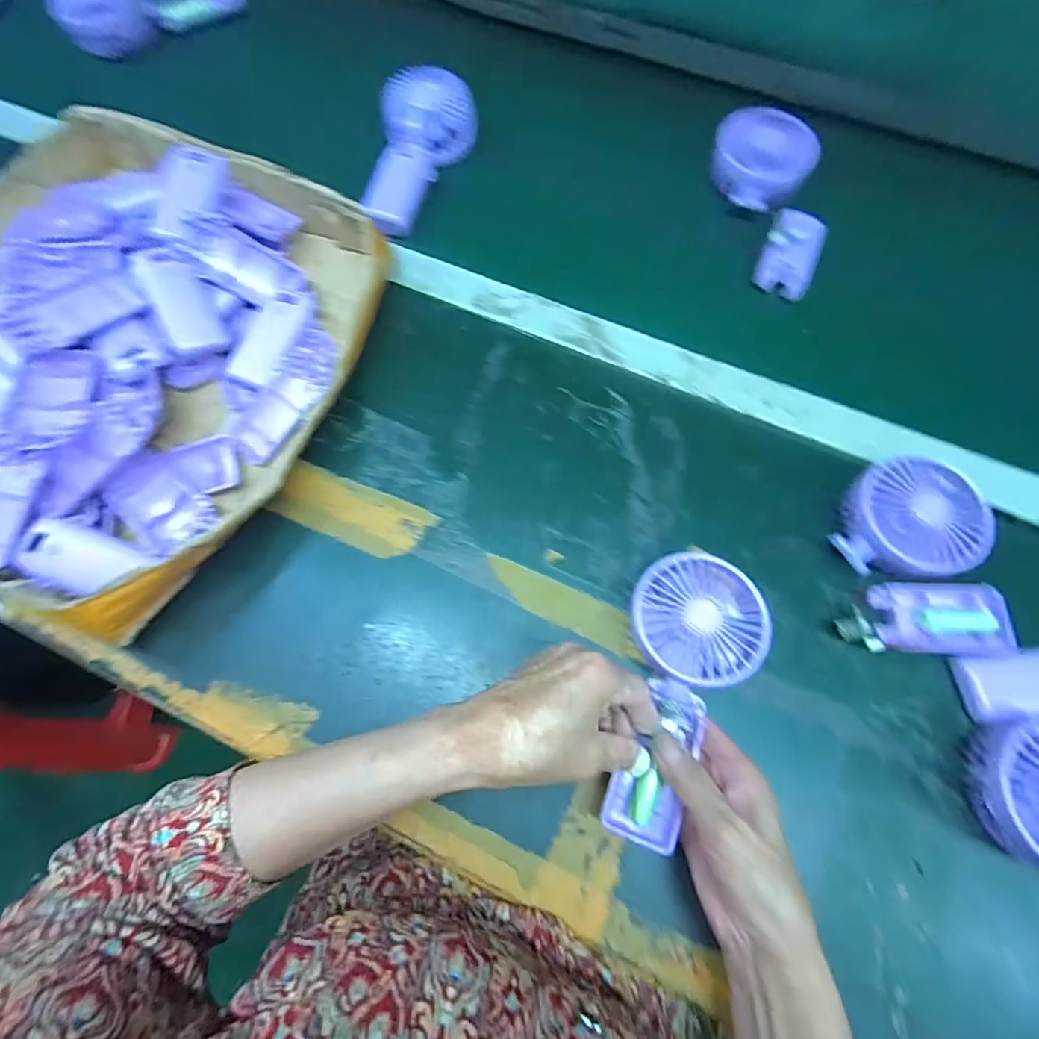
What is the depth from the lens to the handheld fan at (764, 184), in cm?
47.8
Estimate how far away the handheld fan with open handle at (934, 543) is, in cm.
37.2
